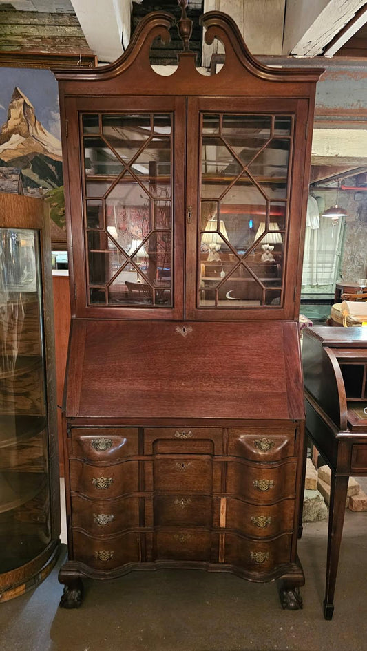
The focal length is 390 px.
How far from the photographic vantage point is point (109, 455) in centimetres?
162

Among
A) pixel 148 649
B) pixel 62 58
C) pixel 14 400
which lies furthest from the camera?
pixel 62 58

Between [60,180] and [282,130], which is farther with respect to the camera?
[60,180]

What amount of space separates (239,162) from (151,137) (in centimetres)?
37

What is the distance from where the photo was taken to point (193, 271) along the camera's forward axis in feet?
5.45

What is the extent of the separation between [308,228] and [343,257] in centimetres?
117

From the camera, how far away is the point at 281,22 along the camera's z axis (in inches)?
77.5

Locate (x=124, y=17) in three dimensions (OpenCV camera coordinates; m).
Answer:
(-0.30, -1.55, 1.97)

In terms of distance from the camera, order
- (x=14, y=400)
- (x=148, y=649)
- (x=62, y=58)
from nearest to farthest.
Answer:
1. (x=148, y=649)
2. (x=14, y=400)
3. (x=62, y=58)

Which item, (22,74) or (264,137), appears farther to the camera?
(22,74)

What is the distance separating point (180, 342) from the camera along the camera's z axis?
1.70 meters

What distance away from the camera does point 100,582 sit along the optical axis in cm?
188

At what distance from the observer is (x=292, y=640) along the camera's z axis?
159cm

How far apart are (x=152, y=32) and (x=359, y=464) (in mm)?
1878

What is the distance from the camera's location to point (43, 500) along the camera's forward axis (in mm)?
1965

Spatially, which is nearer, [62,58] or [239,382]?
[239,382]

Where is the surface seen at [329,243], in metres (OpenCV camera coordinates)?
(3.17, -1.77, 8.49)

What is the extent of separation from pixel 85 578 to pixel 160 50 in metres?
2.85

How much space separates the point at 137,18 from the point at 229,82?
1153 millimetres

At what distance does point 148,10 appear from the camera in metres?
2.20

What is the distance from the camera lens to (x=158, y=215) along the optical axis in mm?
1653

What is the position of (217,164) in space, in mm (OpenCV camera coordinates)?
(142, -663, 1612)

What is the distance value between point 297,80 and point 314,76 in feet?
0.20
